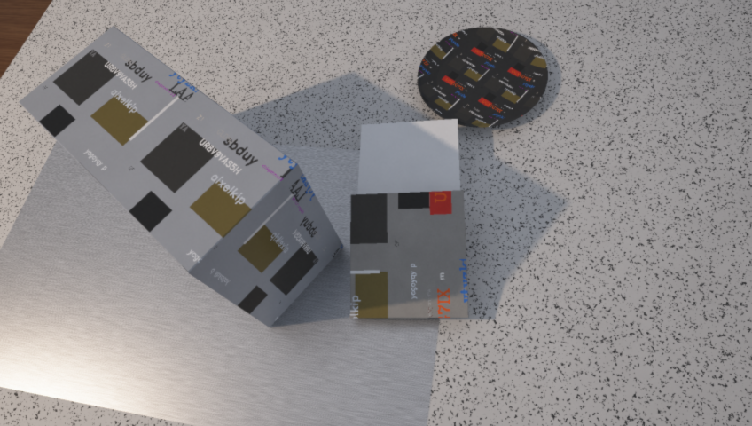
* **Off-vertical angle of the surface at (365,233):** 75°
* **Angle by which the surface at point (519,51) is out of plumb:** 70°
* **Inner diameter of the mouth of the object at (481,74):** 0.14 m
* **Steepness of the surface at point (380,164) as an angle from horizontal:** 0°
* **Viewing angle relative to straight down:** 27°
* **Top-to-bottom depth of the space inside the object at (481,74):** 0.01 m
